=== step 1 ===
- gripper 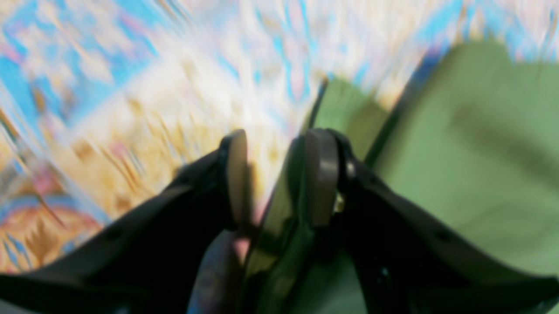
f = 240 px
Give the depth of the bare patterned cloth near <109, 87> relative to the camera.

127 mm.

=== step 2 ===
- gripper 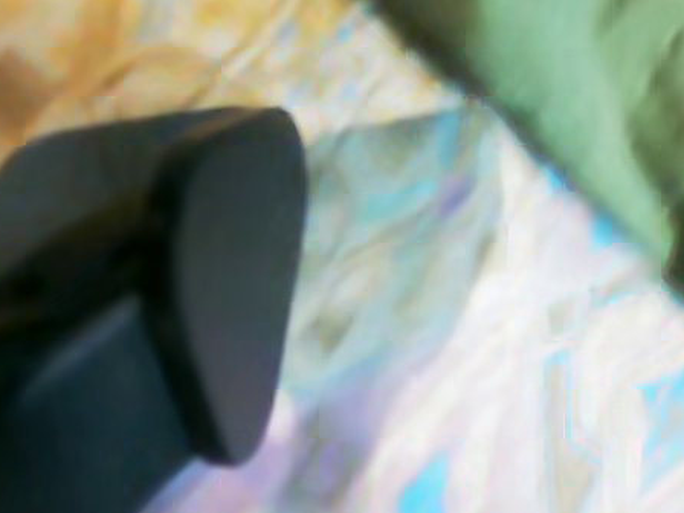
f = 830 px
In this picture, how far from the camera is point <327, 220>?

125 mm.

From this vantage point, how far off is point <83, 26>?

102 mm.

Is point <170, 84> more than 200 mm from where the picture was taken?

No.

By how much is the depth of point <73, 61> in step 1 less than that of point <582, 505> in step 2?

43 mm.

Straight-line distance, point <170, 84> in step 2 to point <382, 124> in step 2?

32 mm.

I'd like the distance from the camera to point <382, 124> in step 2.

126 mm.

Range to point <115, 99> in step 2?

105 mm.

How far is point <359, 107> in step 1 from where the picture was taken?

138 mm.

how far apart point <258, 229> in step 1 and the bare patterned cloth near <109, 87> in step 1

110 mm.

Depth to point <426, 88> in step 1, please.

140 mm.

